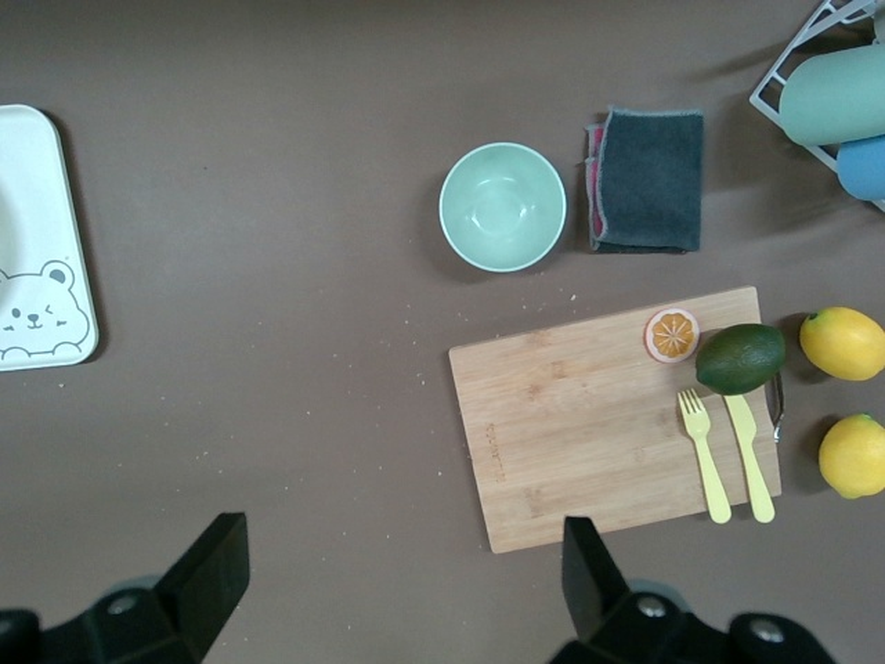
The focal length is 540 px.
Do you know how wide the folded grey cloth is (mm)? Digits only.
Answer: 118
How far should the jaws open to grab the orange slice (mm)? Digits only.
Answer: 59
I need the width of the mint green bowl. (Unit: mm) Digits only.
Answer: 121
How far from the orange slice at x=674, y=335 is the yellow knife at x=751, y=458 (mm)? Digits only.
Answer: 165
In this picture, how far from the camera is the yellow plastic fork (mm)? Digits only.
Answer: 575
